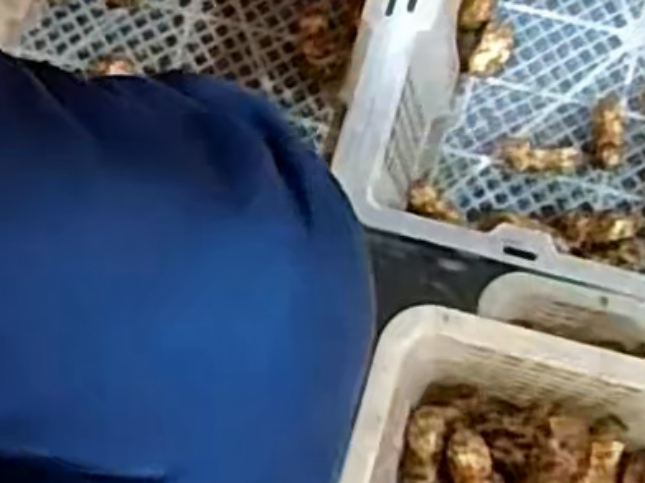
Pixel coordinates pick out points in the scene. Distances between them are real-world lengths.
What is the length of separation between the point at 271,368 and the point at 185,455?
0.124 feet

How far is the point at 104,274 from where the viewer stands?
291mm

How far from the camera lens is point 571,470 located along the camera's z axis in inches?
20.06

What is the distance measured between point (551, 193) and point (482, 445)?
29.5cm

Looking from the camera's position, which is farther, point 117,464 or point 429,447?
point 429,447

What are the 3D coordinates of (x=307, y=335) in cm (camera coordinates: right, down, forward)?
(-0.4, 2.9, 30.8)

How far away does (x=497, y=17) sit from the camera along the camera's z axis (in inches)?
31.60

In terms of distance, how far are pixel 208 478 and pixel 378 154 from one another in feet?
1.139

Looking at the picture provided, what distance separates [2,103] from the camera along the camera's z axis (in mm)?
322

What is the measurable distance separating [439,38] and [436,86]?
38 mm

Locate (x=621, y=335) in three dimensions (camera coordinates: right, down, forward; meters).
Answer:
(0.189, 0.059, 0.618)

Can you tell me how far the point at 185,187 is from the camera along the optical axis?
29.7 cm

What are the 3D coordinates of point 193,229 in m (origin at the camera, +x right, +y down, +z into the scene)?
(-0.037, -0.003, 0.292)

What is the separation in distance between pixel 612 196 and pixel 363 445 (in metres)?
0.396

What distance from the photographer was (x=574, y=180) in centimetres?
76.8

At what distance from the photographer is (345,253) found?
309 mm

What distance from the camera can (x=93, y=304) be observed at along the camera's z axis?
11.60 inches

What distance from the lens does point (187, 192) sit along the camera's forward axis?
0.969 ft

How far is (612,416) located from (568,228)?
0.243m
